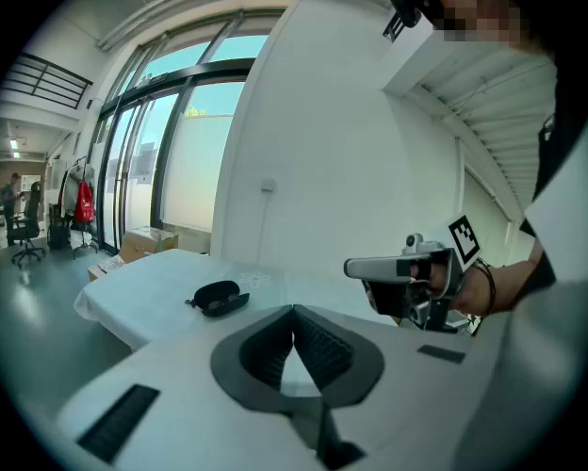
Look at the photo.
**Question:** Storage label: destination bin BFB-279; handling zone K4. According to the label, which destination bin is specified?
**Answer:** The destination bin specified on the label is BFB-279.

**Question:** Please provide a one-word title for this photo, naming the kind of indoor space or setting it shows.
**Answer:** Workspace

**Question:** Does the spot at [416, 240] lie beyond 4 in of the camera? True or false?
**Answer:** true

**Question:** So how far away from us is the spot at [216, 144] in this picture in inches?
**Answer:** 48.0

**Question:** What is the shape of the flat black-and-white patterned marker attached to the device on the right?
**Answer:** The marker is square in shape.

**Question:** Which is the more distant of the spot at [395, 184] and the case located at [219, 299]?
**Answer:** spot at [395, 184]

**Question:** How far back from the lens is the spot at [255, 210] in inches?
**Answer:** 39.4

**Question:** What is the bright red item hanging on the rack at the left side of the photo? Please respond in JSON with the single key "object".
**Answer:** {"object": "bag"}

